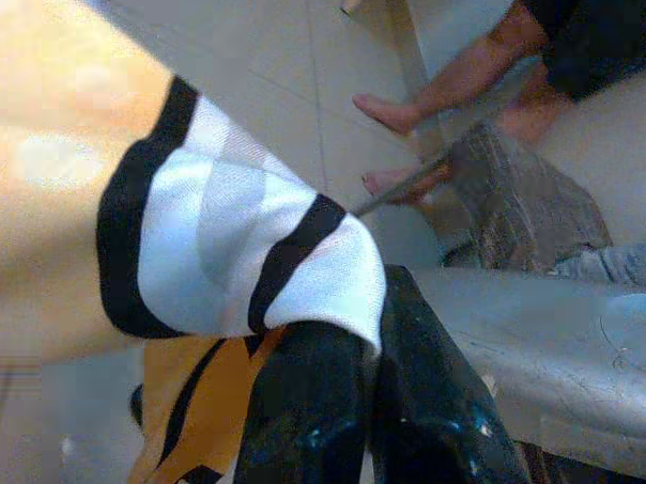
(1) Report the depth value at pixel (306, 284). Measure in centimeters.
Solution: Its depth is about 7.0 cm.
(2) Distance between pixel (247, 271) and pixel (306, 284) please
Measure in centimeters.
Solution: Just about 1.2 cm.
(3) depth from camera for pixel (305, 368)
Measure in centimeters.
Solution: Roughly 6.1 cm.
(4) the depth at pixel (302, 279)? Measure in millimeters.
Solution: 71 mm, roughly.
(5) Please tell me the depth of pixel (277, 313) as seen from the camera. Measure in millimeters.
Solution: Around 69 mm.
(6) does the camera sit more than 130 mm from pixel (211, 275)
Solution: No.
